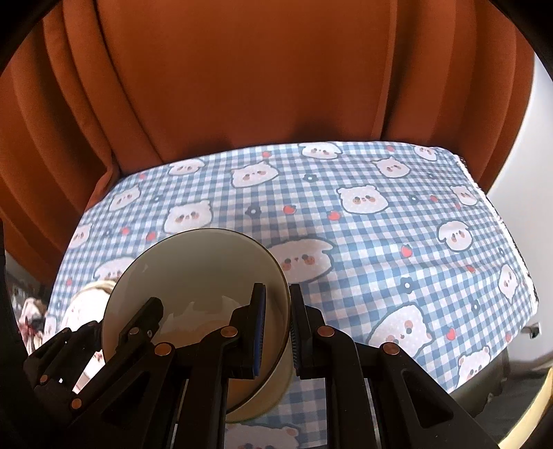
| the spot at pixel (222, 240) camera distance | 0.136 m |
| closer one (the spot at pixel (409, 285), the spot at pixel (285, 228)) | the spot at pixel (409, 285) |
| range to the spot at pixel (205, 356) | 0.063 m |
| distance between the spot at pixel (222, 240) and the spot at pixel (308, 68) | 0.431 m |
| the spot at pixel (308, 68) depth (from camera) | 0.347 m |
| Euclidean the spot at pixel (285, 228)–the spot at pixel (409, 285) | 0.221 m |
| viewer distance to the spot at pixel (346, 161) | 0.461 m |
| depth at the spot at pixel (412, 140) | 0.499 m |
